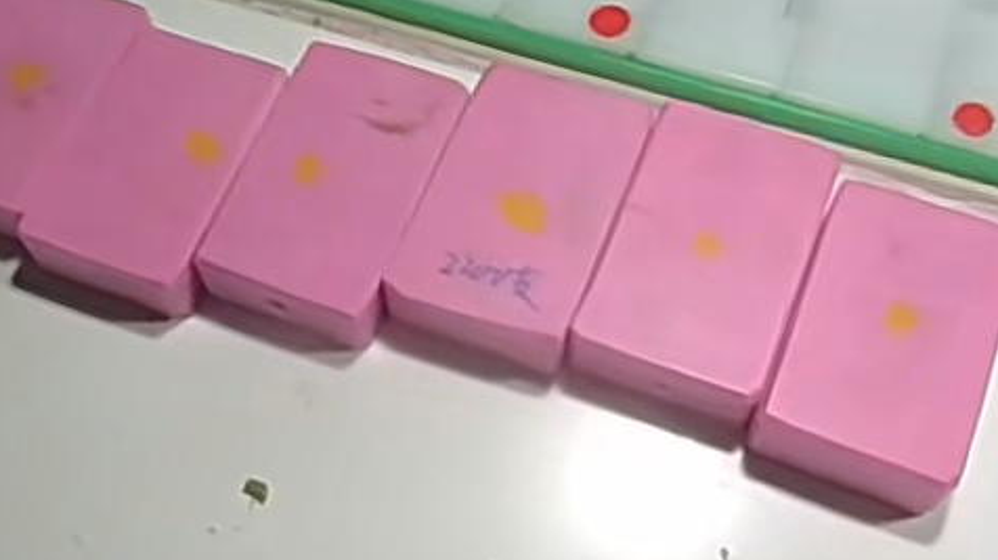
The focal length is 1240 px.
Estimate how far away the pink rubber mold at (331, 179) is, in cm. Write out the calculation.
Endpoints: (383, 57), (278, 323)
Actual size ≈ 7.1 cm
Apparent size = √((383 - 278)² + (323 - 57)²) = 286 px
Depth = focal length × actual size / apparent size = 1240 × 7.1 / 286 = 30.8 cm
